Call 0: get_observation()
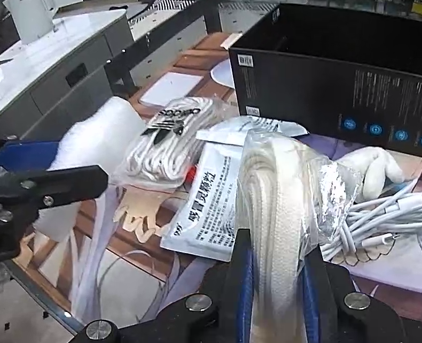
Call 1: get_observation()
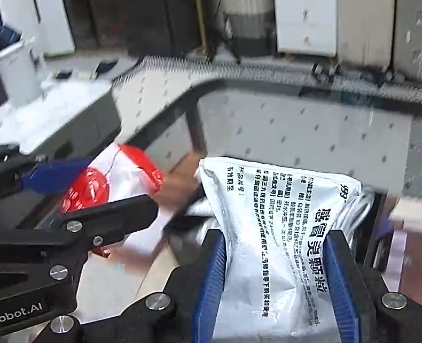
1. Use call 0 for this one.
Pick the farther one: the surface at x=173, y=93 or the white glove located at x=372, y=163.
The surface at x=173, y=93
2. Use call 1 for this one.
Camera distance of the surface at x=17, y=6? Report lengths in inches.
102.6 inches
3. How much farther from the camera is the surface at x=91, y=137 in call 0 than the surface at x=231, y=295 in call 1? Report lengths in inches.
2.6 inches
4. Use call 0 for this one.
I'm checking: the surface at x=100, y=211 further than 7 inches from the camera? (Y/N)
Y
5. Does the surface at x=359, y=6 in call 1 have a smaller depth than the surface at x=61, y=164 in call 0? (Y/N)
N
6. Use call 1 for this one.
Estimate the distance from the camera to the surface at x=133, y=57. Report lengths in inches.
93.5 inches
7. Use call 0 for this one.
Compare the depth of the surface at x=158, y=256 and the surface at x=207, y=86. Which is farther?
The surface at x=207, y=86
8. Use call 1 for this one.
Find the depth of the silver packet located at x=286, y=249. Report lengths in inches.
4.5 inches
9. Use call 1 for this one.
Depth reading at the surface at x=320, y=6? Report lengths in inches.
57.7 inches
